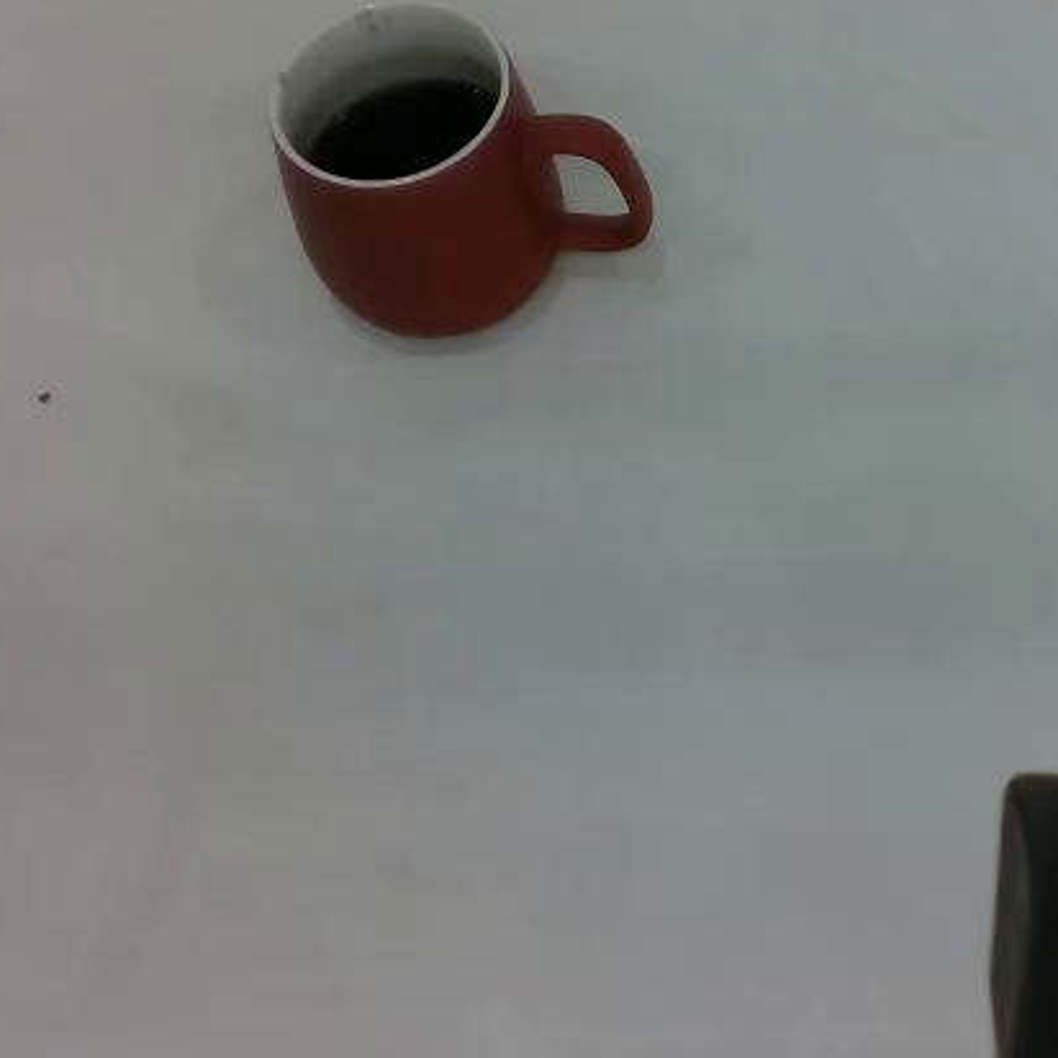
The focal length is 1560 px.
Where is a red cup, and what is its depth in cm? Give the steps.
Pixel: (437, 250)
Edges: (363, 10), (523, 301)
Size in the image = sqrt((523 - 363)^2 + (301 - 10)^2) = 332 px
Real size ≈ 11.5 cm
Depth = focal length * real size / size in the image = 1560 * 11.5 / 332 = 54.0 cm
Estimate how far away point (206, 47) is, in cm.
64.3
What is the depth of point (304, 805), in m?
0.49
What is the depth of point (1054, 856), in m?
0.11
